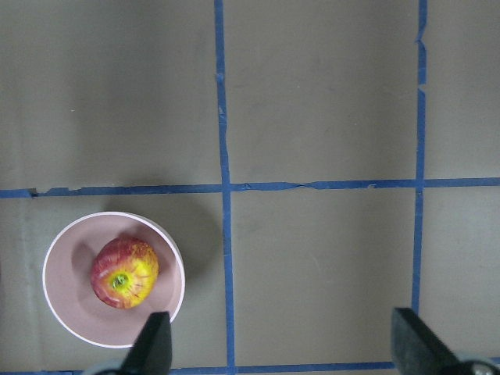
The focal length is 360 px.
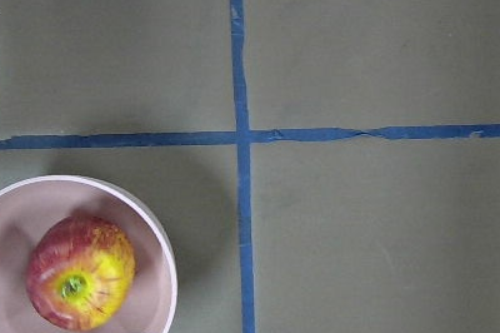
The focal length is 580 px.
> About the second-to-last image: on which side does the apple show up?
Left
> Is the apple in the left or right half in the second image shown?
Left
